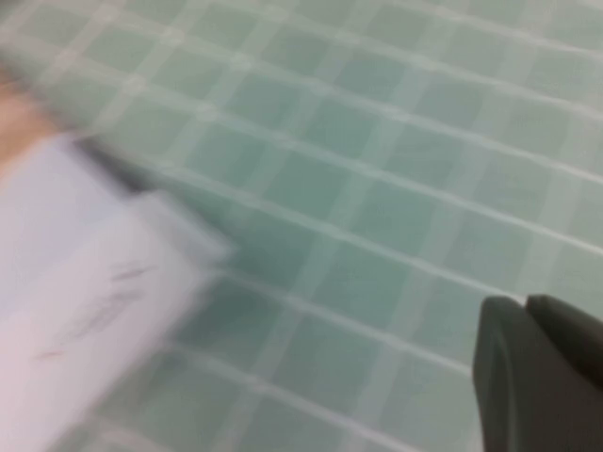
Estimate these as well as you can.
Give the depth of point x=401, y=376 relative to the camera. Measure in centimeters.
25.0 cm

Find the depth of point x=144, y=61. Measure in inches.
13.5 in

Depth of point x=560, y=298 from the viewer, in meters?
0.267 m

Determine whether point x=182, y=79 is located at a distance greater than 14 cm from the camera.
Yep

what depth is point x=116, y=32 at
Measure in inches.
14.0 in

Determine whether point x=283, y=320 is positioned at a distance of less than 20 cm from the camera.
Nope

